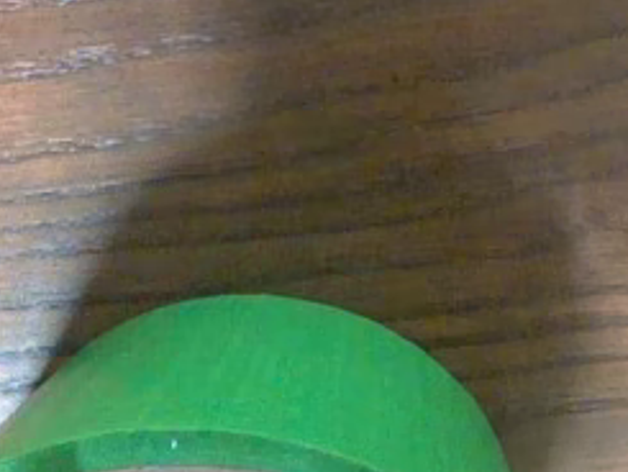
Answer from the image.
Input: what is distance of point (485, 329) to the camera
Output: ~13.4 centimetres
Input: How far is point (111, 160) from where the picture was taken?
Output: ~13.3 centimetres
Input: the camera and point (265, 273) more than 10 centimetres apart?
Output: yes
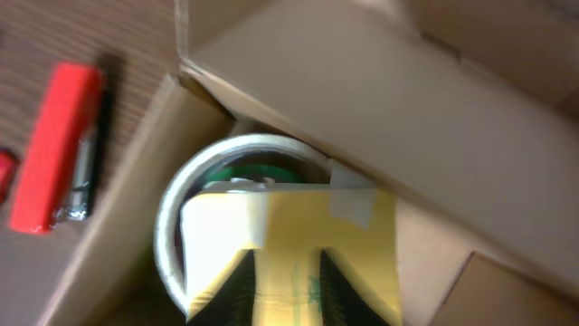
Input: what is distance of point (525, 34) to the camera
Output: ~19.6 centimetres
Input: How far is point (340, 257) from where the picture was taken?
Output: ~10.9 centimetres
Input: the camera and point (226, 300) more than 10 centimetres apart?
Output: no
